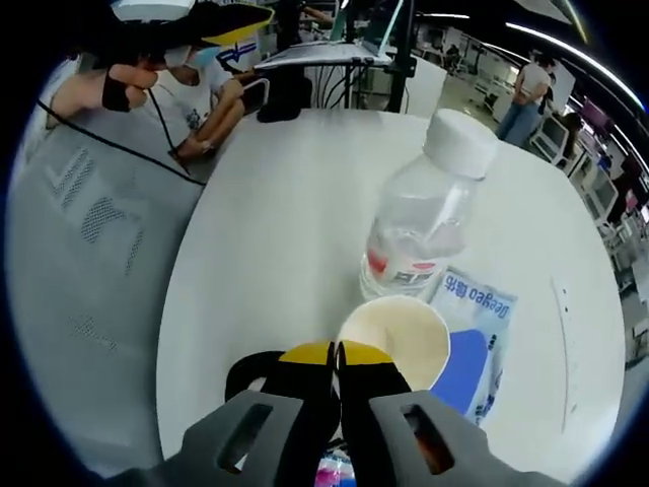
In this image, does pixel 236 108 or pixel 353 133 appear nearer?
pixel 353 133

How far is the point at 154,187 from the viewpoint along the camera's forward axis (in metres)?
0.204

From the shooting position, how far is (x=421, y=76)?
1.257 metres

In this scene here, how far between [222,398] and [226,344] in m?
0.058

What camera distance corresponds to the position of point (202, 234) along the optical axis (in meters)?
0.243

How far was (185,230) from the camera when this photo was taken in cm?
26.1

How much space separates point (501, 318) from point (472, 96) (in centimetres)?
481.9

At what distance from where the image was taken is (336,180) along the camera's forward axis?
29.6 cm

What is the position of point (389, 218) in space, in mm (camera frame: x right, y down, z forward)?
(31, -16, 114)

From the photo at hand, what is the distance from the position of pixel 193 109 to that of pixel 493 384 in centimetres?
88.0

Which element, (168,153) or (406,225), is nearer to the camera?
(406,225)

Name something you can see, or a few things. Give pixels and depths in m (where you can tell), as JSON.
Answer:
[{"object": "paper cup", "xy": [399, 342], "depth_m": 0.115}, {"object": "clear water bottle", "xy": [420, 218]}, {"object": "black coiled cable", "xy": [248, 371]}, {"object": "white counter", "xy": [264, 263], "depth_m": 0.226}]

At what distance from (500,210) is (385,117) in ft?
1.061

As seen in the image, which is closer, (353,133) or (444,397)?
(444,397)

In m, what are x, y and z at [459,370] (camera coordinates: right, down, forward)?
(0.123, 0.121, 0.156)

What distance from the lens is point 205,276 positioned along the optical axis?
8.43 inches

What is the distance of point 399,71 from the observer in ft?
1.291

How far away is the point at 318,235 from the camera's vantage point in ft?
0.805
